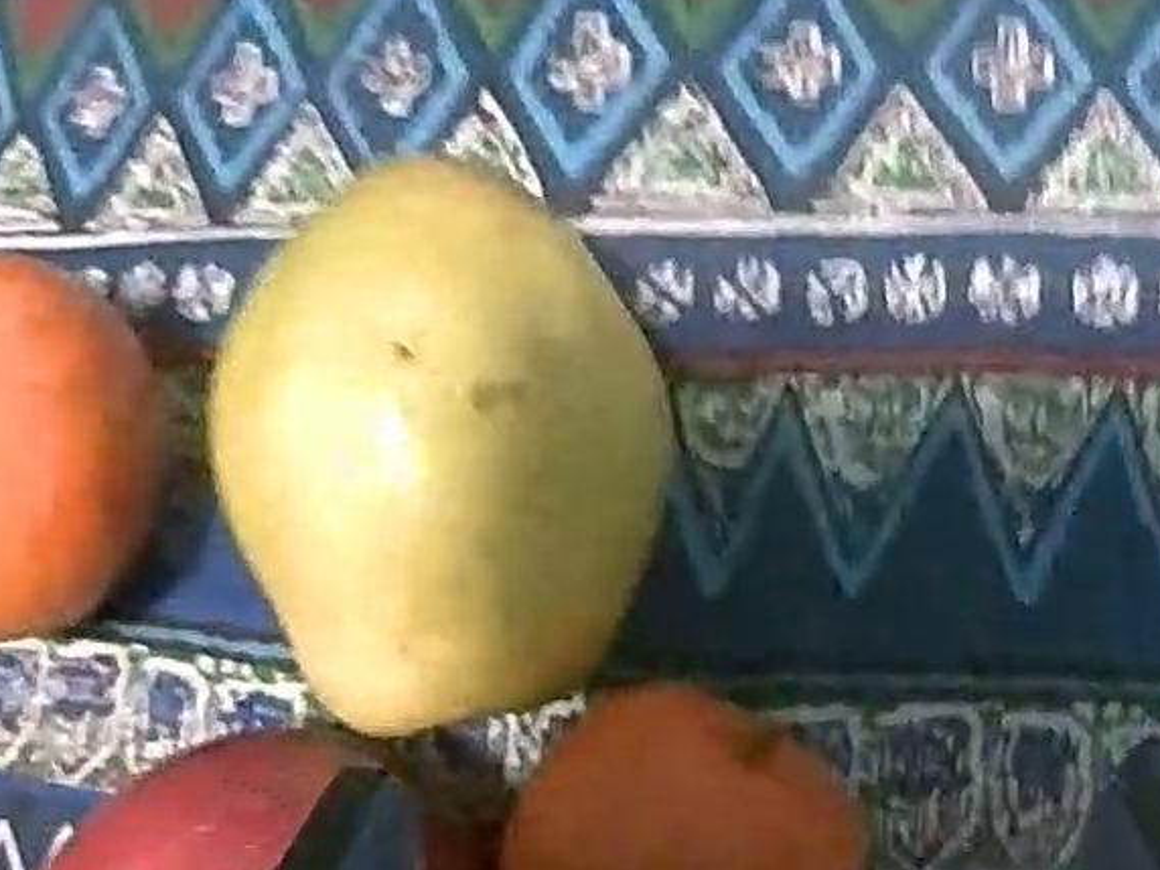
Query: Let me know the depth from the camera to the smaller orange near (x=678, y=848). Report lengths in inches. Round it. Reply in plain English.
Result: Measured from the camera, the smaller orange near (x=678, y=848) is 6 in away.
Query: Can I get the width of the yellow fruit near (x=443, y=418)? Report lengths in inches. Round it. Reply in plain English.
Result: The real-world width of the yellow fruit near (x=443, y=418) is close to 2 in.
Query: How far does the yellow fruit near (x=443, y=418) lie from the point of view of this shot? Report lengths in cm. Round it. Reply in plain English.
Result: From the lens, the yellow fruit near (x=443, y=418) is about 14 cm away.
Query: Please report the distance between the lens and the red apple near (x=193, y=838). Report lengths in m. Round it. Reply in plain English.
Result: The red apple near (x=193, y=838) is at a depth of 0.14 m.
